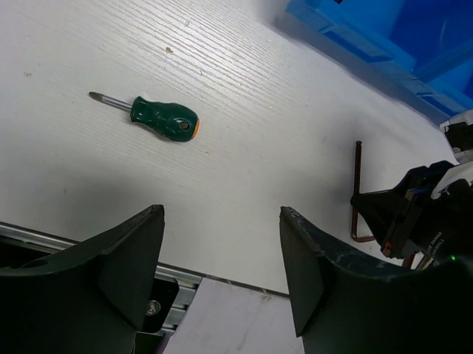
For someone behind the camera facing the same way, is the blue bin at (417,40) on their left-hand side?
No.
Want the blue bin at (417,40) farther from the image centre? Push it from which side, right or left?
Left.
